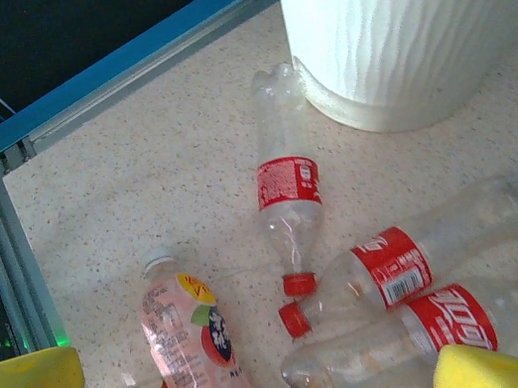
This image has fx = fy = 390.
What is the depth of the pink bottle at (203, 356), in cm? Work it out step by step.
Actual span: about 6.5 cm
Opposite edges: (159, 371), (233, 347)
Span in pixels = sqrt((233 - 159)^2 + (371 - 347)^2) = 78 px
Distance = focal length * actual span / span in pixels = 390 * 6.5 / 78 = 32.5 cm
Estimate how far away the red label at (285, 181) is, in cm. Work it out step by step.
Actual span: about 5.7 cm
Opposite edges: (258, 185), (317, 178)
Span in pixels = sqrt((317 - 258)^2 + (185 - 178)^2) = 59 px
Distance = focal length * actual span / span in pixels = 390 * 5.7 / 59 = 37.7 cm
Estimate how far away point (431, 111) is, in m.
0.396
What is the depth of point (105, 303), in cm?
41.1
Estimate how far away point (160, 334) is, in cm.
32.7
